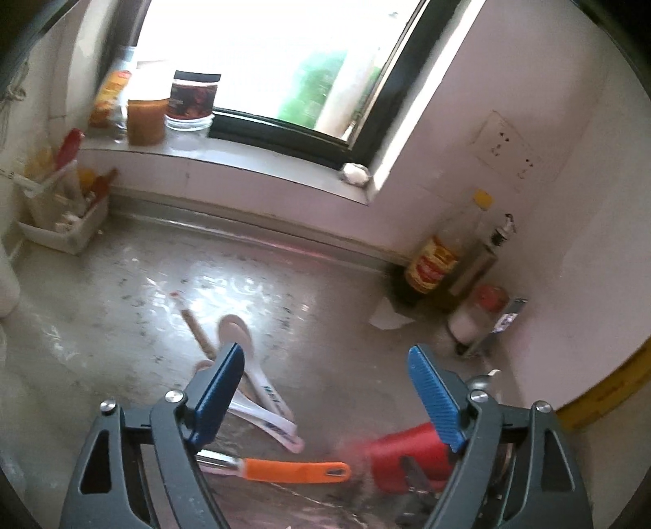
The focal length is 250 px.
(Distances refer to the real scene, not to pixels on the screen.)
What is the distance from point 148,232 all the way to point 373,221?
39.0 centimetres

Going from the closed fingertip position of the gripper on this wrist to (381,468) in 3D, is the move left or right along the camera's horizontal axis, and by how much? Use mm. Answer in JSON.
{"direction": "right", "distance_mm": 67}

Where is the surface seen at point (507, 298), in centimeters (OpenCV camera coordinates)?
(34.8, 3.5, 38.3)

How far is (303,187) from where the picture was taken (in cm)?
37.0

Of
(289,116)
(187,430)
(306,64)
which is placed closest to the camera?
(187,430)

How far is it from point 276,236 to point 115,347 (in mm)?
308

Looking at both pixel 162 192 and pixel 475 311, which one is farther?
pixel 475 311

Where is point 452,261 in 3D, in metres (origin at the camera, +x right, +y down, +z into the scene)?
(0.220, -0.032, 0.390)

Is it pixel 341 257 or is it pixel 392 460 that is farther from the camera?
pixel 341 257

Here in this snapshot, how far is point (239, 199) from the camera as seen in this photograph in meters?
0.374

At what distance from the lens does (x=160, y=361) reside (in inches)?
9.31

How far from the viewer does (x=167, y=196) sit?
34.7 cm

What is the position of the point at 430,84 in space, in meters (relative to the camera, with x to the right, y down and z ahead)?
(0.157, -0.287, 0.261)

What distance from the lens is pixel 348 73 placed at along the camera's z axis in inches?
13.88

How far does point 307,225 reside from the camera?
0.423m

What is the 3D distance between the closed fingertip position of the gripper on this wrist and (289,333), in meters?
0.211

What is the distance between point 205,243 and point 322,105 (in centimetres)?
33.8

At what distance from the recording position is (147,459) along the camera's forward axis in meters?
0.157

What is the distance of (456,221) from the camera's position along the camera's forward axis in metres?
0.368

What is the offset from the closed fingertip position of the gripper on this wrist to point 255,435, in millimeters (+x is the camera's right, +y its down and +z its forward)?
(-74, 134, 97)

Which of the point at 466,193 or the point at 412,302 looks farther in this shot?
the point at 412,302

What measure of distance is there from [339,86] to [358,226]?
0.282 meters

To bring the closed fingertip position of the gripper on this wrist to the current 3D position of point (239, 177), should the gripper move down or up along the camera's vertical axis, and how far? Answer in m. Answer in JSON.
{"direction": "up", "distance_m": 0.191}

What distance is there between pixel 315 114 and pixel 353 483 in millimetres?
594

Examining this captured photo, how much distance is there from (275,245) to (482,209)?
1.181 feet

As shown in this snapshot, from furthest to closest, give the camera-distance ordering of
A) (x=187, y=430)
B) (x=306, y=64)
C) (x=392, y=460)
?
(x=306, y=64), (x=392, y=460), (x=187, y=430)

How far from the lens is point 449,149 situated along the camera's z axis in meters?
0.318
